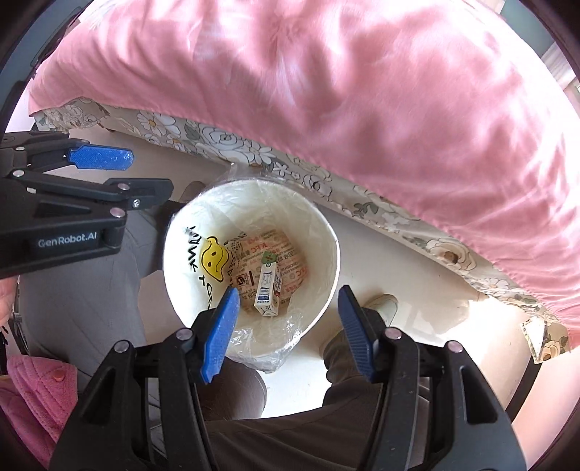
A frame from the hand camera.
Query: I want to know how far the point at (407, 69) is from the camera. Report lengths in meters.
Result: 0.090 meters
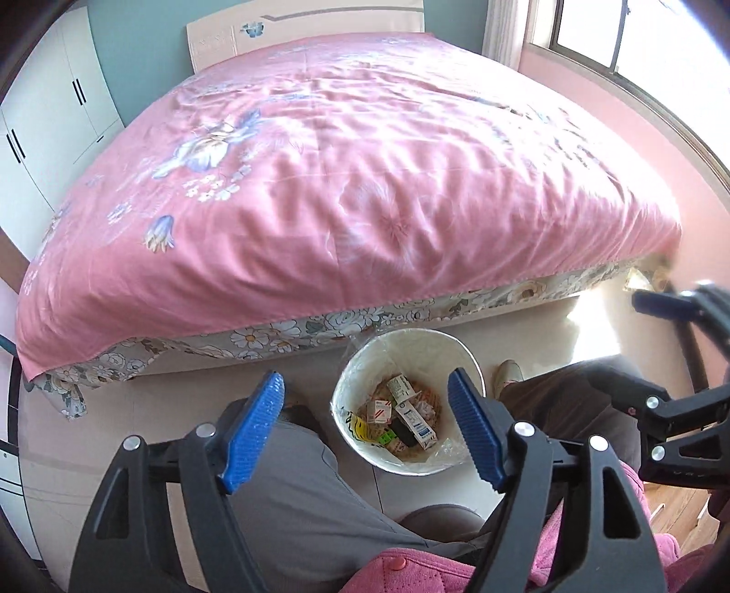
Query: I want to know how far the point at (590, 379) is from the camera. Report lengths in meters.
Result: 0.276 meters
